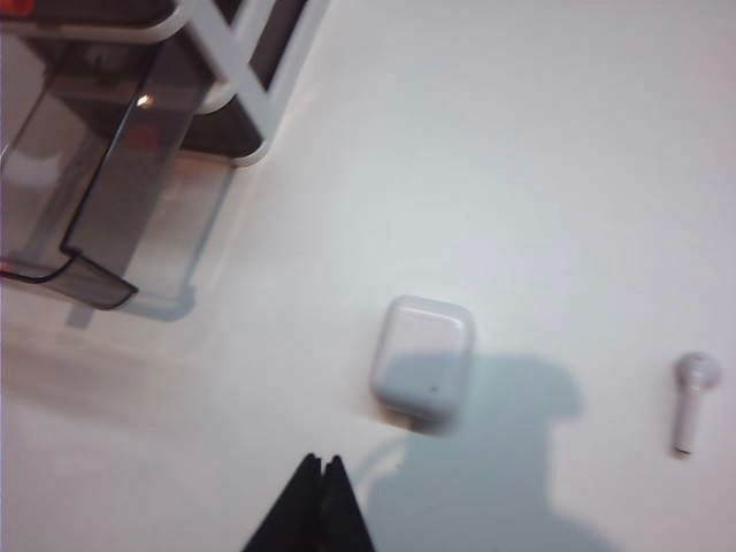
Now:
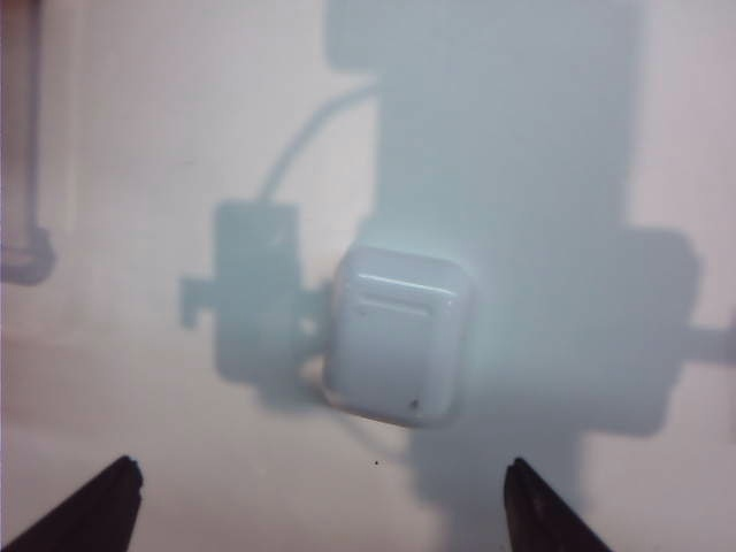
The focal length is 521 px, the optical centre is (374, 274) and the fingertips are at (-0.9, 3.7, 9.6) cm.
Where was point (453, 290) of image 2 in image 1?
[461, 321]
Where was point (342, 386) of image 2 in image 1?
[385, 376]
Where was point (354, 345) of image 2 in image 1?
[398, 346]
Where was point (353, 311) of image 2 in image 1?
[399, 324]
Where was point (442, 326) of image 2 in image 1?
[454, 337]
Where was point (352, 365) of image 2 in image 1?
[394, 360]
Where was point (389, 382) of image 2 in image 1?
[418, 372]
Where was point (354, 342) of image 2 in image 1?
[398, 343]
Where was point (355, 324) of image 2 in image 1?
[399, 334]
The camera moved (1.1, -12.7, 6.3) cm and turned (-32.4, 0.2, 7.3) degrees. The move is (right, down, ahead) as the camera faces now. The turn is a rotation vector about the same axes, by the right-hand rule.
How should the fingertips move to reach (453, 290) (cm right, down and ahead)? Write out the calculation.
Match in image 1: (461, 321)
Lens distortion: small
Corrected for the turn = (461, 321) rotated by (32.4, -0.2, -7.3) degrees = (455, -7)
Disparity in y = -7 - 290 = -297 px
Pixels from centre = -7 - 274 = -281 px
Depth = (focal length * move down - pixels from centre * move ahead) / disparity = (521 * (-12.7) - (-281) * 6.3) / (-297) = (-6616.7 - (-1770.3)) / (-297) = -4846.4 / (-297) = 16.3 cm
Right of the camera = (x - centre x) * depth / focal length = (453 - 374) * 16.3 / 521 = 2.5 cm
Down from the camera = (y - centre y) * depth / focal length = (290 - 274) * 16.3 / 521 = 0.5 cm
From the fingertips = (right, down, depth) - fingertips = (2.5, 0.5, 16.3) - (-0.9, 3.7, 9.6) = (3.4, -3.2, 6.7) cm
Between the fingers? no
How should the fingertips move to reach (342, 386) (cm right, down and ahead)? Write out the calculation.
Match in image 1: (385, 376)
Lens distortion: small
Corrected for the turn = (385, 376) rotated by (32.4, -0.2, -7.3) degrees = (377, 69)
Disparity in y = 69 - 386 = -317 px
Pixels from centre = 69 - 274 = -205 px
Depth = (focal length * move down - pixels from centre * move ahead) / disparity = (521 * (-12.7) - (-205) * 6.3) / (-317) = (-6616.7 - (-1291.5)) / (-317) = -5325.2 / (-317) = 16.8 cm
Right of the camera = (x - centre x) * depth / focal length = (342 - 374) * 16.8 / 521 = -1.0 cm
Down from the camera = (y - centre y) * depth / focal length = (386 - 274) * 16.8 / 521 = 3.6 cm
From the fingertips = (right, down, depth) - fingertips = (-1.0, 3.6, 16.8) - (-0.9, 3.7, 9.6) = (-0.1, -0.1, 7.2) cm
Between the fingers? no
